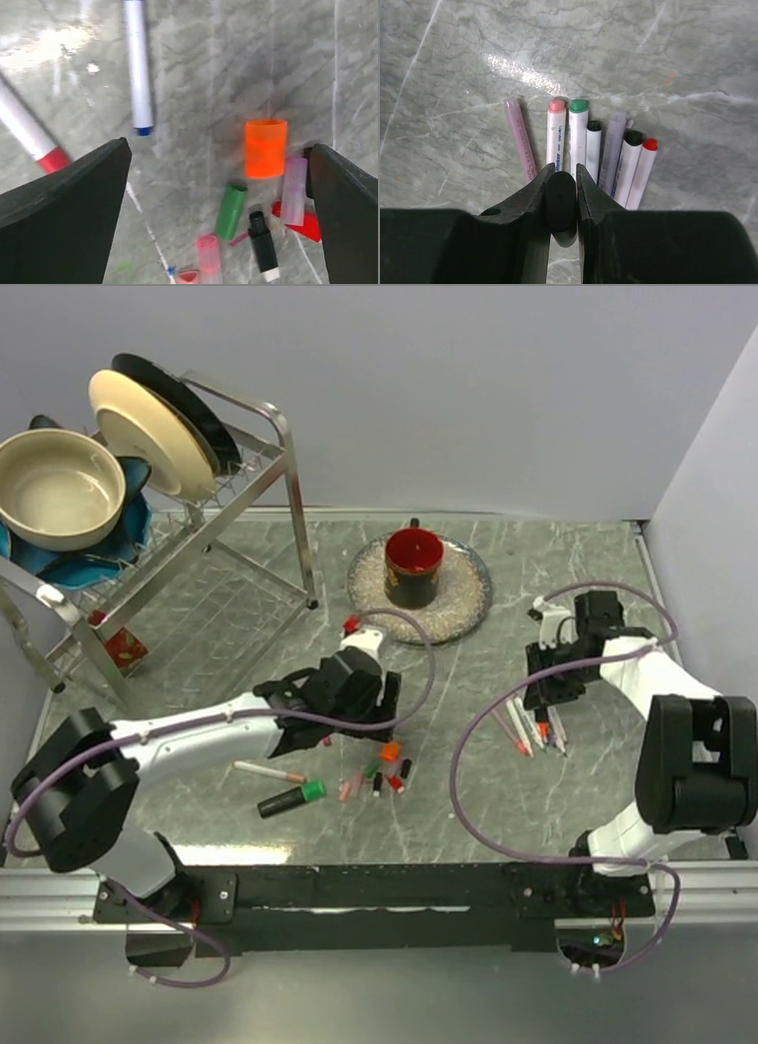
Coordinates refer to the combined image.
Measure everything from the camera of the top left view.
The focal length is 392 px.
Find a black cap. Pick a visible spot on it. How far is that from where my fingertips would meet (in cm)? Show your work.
Where the fingertips would meet: pixel (219, 150), depth ≈ 14.9 cm
Black cap: pixel (263, 242), depth ≈ 22.6 cm
Forward = object depth − fingertip depth = 22.6 − 14.9 = 7.7 cm
Right of the fingertips ≈ 2.3 cm
Down from the fingertips ≈ 6.2 cm
Straight-line distance = √(forward² + right² + down²) = √(7.7² + 2.3² + 6.2²) = 10.1 cm
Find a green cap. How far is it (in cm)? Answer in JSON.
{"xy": [231, 210], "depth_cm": 22.3}
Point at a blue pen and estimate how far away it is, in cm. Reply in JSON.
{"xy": [132, 27], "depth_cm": 20.3}
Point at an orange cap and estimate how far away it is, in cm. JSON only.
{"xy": [266, 148], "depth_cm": 21.7}
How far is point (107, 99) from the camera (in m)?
0.21
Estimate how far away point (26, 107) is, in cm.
20.4
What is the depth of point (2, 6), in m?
0.20
